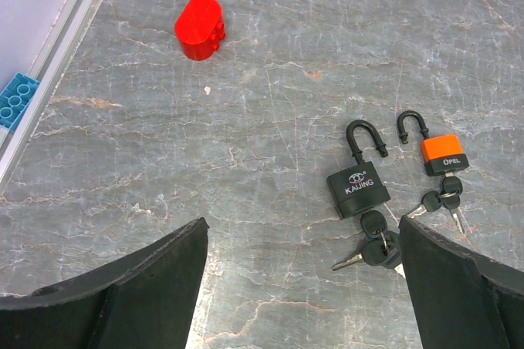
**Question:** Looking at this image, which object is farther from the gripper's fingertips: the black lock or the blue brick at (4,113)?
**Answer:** The blue brick

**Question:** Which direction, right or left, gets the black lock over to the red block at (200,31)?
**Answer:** Left

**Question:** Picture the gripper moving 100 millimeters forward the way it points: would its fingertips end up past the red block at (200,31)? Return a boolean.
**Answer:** False

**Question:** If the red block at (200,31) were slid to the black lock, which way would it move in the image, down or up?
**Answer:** Down

